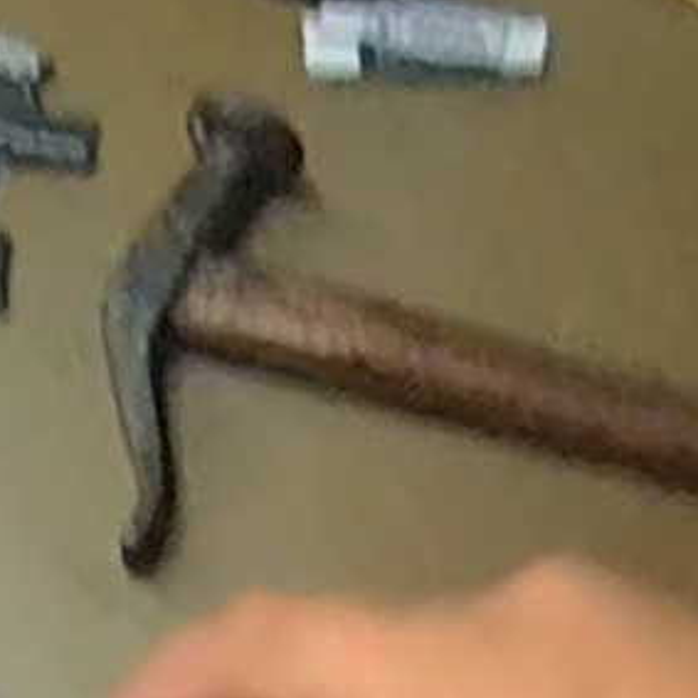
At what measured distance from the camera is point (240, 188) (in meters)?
0.421

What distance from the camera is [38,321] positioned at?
0.422 m

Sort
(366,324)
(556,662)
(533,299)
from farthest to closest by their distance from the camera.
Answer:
(533,299), (366,324), (556,662)

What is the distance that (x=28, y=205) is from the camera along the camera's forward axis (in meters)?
0.436

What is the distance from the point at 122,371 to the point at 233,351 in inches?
1.12

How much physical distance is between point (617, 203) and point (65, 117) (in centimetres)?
15.4

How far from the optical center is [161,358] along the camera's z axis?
406 millimetres

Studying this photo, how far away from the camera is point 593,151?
1.520ft

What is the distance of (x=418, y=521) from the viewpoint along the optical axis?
0.402m

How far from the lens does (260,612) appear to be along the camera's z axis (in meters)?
0.239

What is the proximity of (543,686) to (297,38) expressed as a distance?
0.278 m

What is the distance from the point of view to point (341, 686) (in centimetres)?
23.3

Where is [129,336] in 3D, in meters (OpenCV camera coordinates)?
(-0.053, -0.003, 0.397)

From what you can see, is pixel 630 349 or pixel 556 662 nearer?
pixel 556 662

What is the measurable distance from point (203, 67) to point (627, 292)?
0.134m

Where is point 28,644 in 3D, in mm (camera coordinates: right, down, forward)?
(-73, 67, 381)

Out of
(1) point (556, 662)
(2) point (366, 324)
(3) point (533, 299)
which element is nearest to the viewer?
(1) point (556, 662)

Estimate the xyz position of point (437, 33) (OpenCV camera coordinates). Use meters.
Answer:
(0.026, -0.091, 0.473)

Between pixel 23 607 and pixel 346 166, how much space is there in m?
0.150

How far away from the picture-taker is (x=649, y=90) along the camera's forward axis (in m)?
0.473

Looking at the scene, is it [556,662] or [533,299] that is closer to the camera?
[556,662]

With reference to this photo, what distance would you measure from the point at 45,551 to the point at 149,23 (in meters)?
0.163

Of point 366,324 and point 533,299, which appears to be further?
point 533,299
